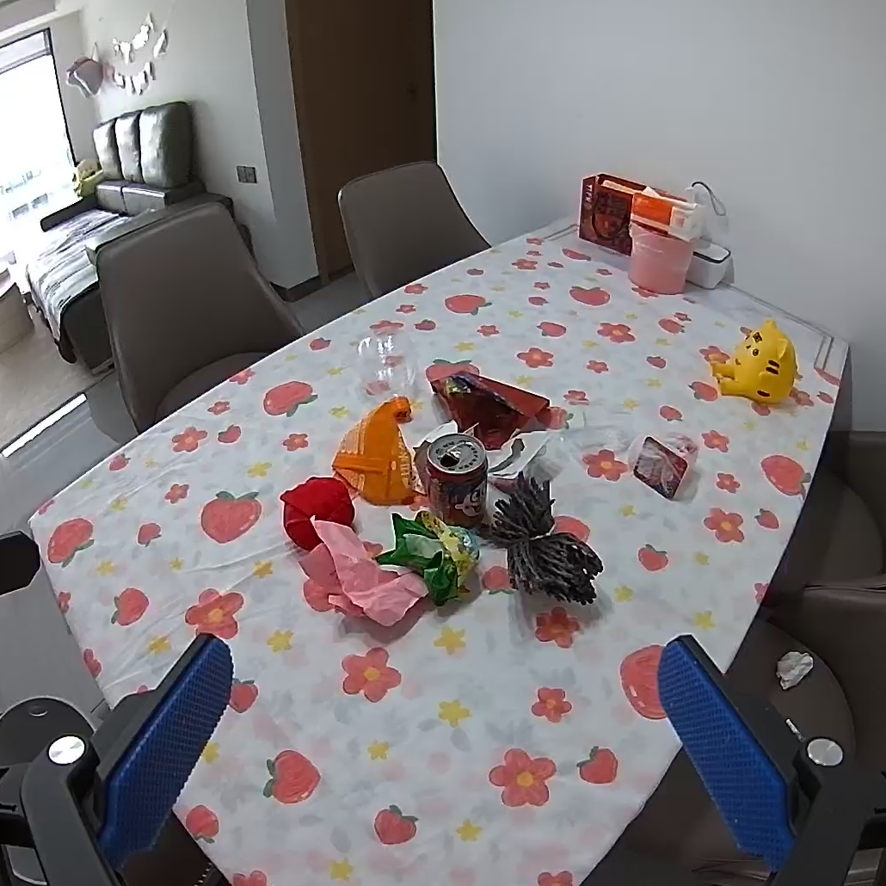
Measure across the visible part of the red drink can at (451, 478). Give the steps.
Real size ≈ 6.2 cm
Endpoints: (424, 478), (486, 480)
Size in the image = √((486 - 424)² + (480 - 478)²) = 62 px
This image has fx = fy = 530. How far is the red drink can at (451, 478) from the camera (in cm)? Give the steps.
Distance = focal length · real size / size in the image = 530 · 6.2 / 62 = 53.0 cm
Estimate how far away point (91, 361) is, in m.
2.049
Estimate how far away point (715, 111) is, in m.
0.789
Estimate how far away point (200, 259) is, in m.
1.147
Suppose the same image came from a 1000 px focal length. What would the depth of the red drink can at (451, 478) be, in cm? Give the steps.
Distance = focal length · real size / size in the image = 1000 · 6.2 / 62 = 100.0 cm
